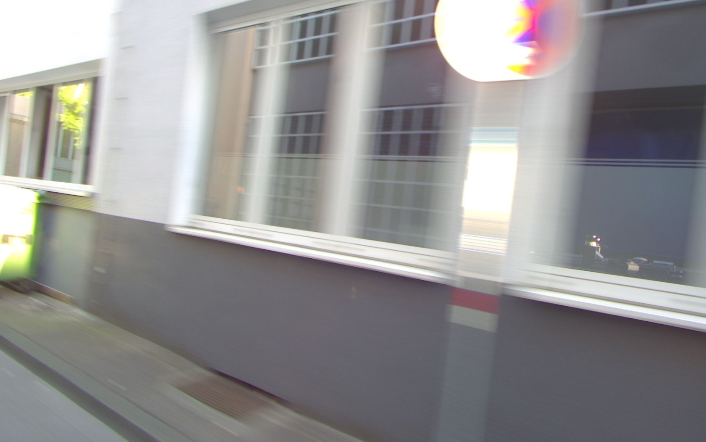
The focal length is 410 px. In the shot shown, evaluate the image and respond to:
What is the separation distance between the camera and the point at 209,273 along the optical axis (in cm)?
376

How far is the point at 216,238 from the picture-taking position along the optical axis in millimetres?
3834

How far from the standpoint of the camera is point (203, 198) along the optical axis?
4.25 meters

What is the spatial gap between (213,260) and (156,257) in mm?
844

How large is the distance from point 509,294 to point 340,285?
1.17 meters

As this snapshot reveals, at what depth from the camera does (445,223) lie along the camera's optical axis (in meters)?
2.71

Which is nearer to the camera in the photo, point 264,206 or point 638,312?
point 638,312

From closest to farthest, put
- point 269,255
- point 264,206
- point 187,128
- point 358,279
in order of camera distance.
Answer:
point 358,279 < point 269,255 < point 264,206 < point 187,128

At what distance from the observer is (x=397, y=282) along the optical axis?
269 centimetres

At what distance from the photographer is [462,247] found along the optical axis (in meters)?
2.52

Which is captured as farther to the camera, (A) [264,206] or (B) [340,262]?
(A) [264,206]

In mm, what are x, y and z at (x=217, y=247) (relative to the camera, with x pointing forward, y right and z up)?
(3721, -1202, -230)

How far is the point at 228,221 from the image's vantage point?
13.1 ft

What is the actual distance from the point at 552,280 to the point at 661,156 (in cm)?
83

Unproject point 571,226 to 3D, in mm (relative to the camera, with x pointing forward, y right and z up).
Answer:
(2310, 1241, -27)

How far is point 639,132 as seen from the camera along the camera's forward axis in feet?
7.27

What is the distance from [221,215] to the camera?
4052 millimetres

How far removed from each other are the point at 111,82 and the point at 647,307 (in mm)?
5607

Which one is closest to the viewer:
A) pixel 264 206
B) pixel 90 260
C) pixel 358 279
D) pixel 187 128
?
pixel 358 279

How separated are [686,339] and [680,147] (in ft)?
3.04

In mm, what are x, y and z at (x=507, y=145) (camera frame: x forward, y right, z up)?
(2425, 907, 424)

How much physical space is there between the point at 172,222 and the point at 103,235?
4.49 ft

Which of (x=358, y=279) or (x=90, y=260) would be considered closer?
(x=358, y=279)
